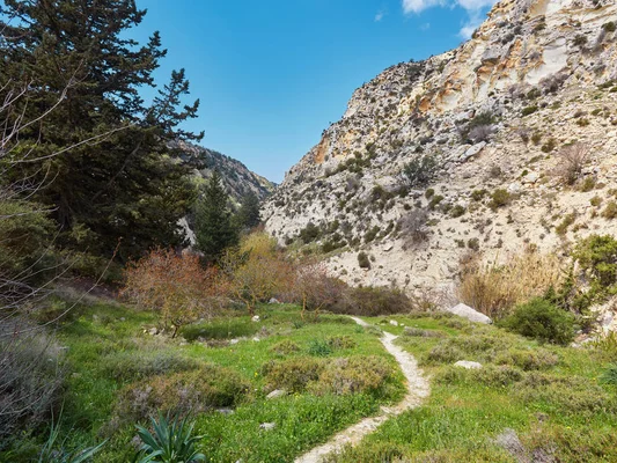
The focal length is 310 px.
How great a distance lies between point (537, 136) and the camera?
2648 cm

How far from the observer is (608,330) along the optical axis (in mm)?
12641

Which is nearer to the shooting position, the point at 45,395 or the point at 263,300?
the point at 45,395

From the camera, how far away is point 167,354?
7029 millimetres

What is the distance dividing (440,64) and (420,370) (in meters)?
54.0

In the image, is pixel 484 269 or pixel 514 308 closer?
pixel 514 308

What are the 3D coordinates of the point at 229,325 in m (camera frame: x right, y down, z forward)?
(-3.54, 4.24, 13.79)

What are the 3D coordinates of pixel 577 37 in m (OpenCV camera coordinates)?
(26.01, -18.80, 30.67)

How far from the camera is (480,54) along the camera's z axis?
127 feet

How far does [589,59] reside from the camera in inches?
1172

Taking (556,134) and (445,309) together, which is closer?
(445,309)

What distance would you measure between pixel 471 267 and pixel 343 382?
17.4m

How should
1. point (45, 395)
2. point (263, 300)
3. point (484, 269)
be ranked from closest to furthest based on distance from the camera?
point (45, 395)
point (484, 269)
point (263, 300)

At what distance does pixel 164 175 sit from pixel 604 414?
66.6 feet

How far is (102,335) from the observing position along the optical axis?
30.5 ft

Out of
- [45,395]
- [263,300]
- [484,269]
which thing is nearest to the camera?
[45,395]

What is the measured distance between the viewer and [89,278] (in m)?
15.3

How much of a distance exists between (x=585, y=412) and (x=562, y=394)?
59cm

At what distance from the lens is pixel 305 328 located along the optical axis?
48.9 feet

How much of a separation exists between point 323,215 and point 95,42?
29.7 meters

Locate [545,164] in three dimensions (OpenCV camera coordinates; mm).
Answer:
(18111, -5080, 24108)

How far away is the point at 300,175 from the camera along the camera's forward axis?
6257cm

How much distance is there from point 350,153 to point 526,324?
41.5 meters
